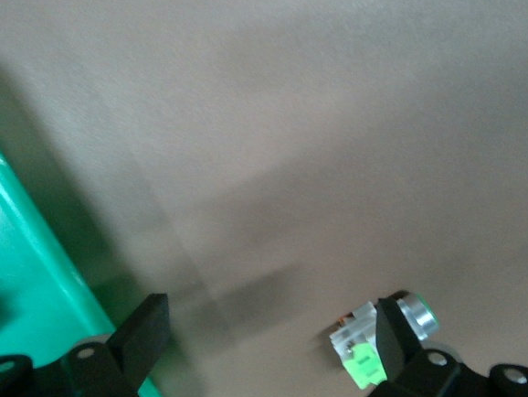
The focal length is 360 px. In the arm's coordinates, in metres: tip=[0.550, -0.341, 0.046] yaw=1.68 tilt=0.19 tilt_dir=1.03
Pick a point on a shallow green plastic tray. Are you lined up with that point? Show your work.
Shallow green plastic tray: pixel (49, 308)
Where the gripper would land: (264, 269)
Gap right in the image ≈ -0.121 m
Gap up in the image ≈ -0.012 m
Image right, in the arm's axes = (cos(yaw), sin(yaw)) = (cos(1.68), sin(1.68)) = (-0.109, 0.994)
Image up, in the arm's axes = (-sin(yaw), cos(yaw)) = (-0.994, -0.109)
Move = gap right × image right + gap up × image up = -0.121 × (-0.109, 0.994) + (-0.012) × (-0.994, -0.109) = (0.025, -0.119) m
New position = tip + move = (0.550, -0.341) + (0.025, -0.119) = (0.575, -0.460) m
Length of the move = √(0.025² + (-0.119)²) = 0.122 m
Lined up (within 0.02 m)? 0.122 ≥ 0.02, so no
